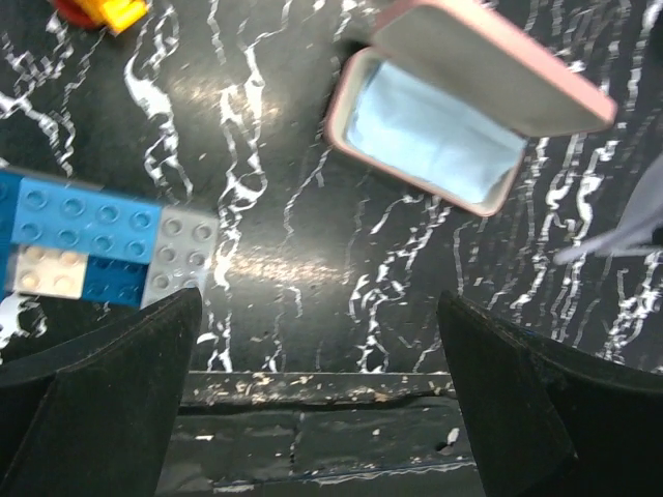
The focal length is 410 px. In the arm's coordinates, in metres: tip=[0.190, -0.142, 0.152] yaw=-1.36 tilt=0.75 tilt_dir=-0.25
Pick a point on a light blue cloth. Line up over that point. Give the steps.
Light blue cloth: at (408, 124)
Where the gripper would land: (241, 237)
Offset right in the image ≈ 0.120 m
Offset up in the image ≈ 0.077 m
Image right, in the arm's axes = (cos(yaw), sin(yaw)) = (cos(-1.36), sin(-1.36)) = (0.209, -0.978)
Image up, in the arm's axes = (-sin(yaw), cos(yaw)) = (0.978, 0.209)
Move = offset right · image right + offset up · image up = 0.120 · (0.209, -0.978) + 0.077 · (0.978, 0.209) = (0.100, -0.101) m
New position = tip + move = (0.190, -0.142) + (0.100, -0.101) = (0.290, -0.243) m
Length of the move = √(0.100² + (-0.101)²) = 0.142 m
Lined up to begin with (within 0.02 m)? 0.142 ≥ 0.02, so no
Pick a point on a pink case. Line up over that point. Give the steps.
Pink case: at (514, 80)
Where the gripper would land: (241, 237)
Offset right in the image ≈ 0.156 m
Offset up in the image ≈ 0.100 m
Image right, in the arm's axes = (cos(yaw), sin(yaw)) = (cos(-1.36), sin(-1.36)) = (0.209, -0.978)
Image up, in the arm's axes = (-sin(yaw), cos(yaw)) = (0.978, 0.209)
Move = offset right · image right + offset up · image up = 0.156 · (0.209, -0.978) + 0.100 · (0.978, 0.209) = (0.130, -0.132) m
New position = tip + move = (0.190, -0.142) + (0.130, -0.132) = (0.320, -0.274) m
Length of the move = √(0.130² + (-0.132)²) = 0.185 m
Lined up to begin with (within 0.02 m)? 0.185 ≥ 0.02, so no
